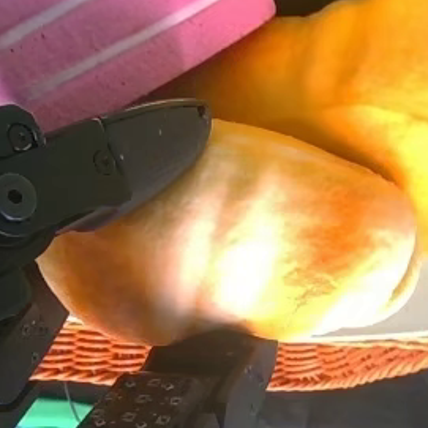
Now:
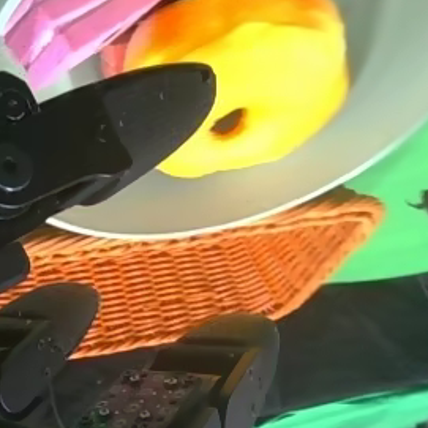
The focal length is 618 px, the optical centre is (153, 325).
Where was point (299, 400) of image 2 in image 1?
[325, 427]
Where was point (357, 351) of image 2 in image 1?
[404, 391]
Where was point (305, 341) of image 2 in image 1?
hidden
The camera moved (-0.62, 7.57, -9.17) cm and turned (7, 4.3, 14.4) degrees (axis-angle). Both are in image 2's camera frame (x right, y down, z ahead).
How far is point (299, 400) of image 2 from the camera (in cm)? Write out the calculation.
Same point in image 1: (325, 427)
Lens distortion: small
With the camera's turn undone = (325, 427) rotated by (-7, -4.3, -14.4) degrees = (309, 462)
Shift in y = 462 - 400 = 62 px
Pixels from centre = 462 - 325 = 137 px
Depth = (focal length × move down - pixels from centre × move ahead) / shift = (618 × 7.57 - 137 × (-9.17)) / 62 = (4678.26 - (-1256.29)) / 62 = 5934.55 / 62 = 95.7 cm
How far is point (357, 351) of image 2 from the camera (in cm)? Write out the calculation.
Same point in image 1: (404, 391)
Lens distortion: small
With the camera's turn undone = (404, 391) rotated by (-7, -4.3, -14.4) degrees = (373, 406)
Shift in y = 406 - 351 = 55 px
Pixels from centre = 406 - 325 = 81 px
Depth = (focal length × move down - pixels from centre × move ahead) / shift = (618 × 7.57 - 81 × (-9.17)) / 55 = (4678.26 - (-742.77)) / 55 = 5421.03 / 55 = 98.6 cm
